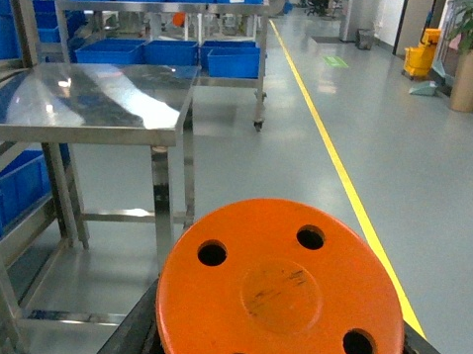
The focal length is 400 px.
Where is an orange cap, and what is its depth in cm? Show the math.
Location: (278, 309)
Opposite edges: (157, 313), (401, 313)
Apparent size = 401 - 157 = 244 px
Physical size ~ 4.3 cm
Depth = focal length * physical size / apparent size = 400 * 4.3 / 244 = 7.0 cm
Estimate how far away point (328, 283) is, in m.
0.070
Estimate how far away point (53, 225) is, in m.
1.872
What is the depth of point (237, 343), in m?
0.066
